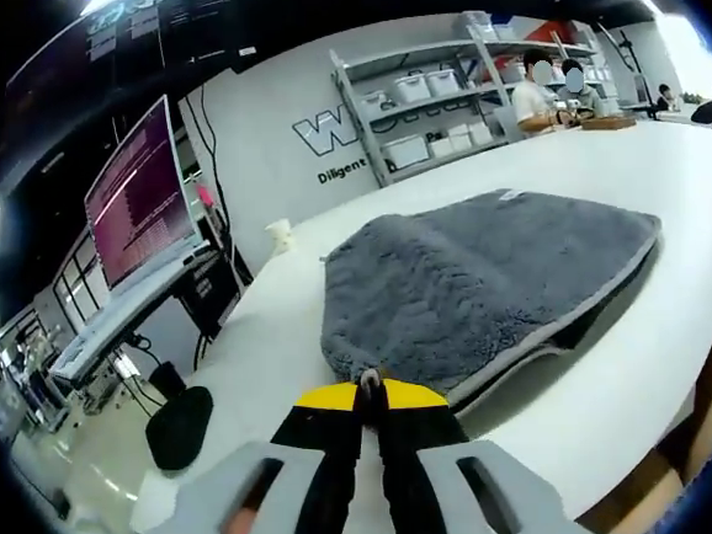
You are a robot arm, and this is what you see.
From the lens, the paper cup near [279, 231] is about 69 centimetres away.
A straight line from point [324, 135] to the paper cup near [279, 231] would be 226 centimetres long.
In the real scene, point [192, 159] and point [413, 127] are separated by 266 centimetres, point to point.
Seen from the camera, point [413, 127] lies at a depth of 256 centimetres.
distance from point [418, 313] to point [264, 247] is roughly 283 centimetres
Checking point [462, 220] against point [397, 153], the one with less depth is point [462, 220].
